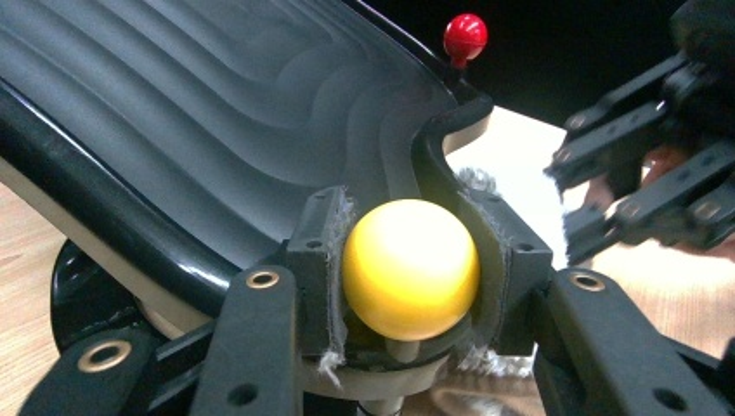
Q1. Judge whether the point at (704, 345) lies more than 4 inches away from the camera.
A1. Yes.

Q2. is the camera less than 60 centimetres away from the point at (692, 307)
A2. Yes.

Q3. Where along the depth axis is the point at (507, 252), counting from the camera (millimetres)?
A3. About 70 millimetres.

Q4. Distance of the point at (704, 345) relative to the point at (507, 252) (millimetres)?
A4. About 285 millimetres.

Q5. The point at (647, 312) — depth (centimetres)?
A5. About 27.1 centimetres.

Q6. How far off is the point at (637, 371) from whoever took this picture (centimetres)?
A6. About 4.8 centimetres.

